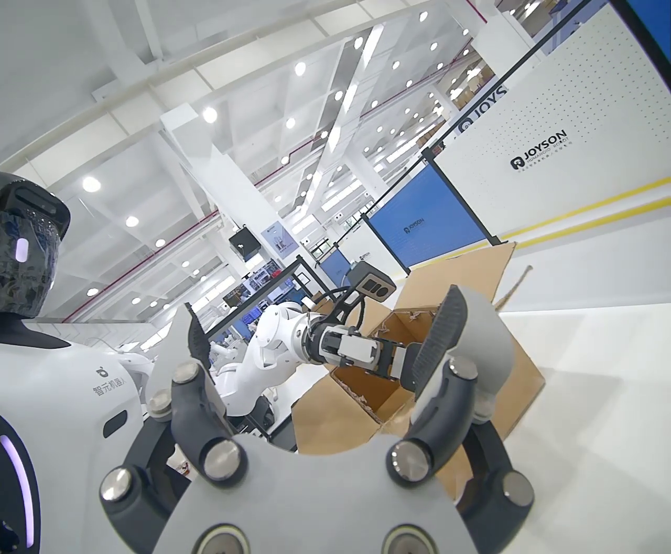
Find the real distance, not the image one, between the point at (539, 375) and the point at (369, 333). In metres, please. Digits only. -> 0.35
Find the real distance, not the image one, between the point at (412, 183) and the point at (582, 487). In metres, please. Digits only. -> 2.88
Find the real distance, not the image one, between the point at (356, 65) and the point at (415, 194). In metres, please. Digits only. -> 3.78
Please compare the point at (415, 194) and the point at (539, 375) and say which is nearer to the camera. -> point at (539, 375)
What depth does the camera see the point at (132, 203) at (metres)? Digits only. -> 4.13
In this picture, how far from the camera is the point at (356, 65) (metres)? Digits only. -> 4.77
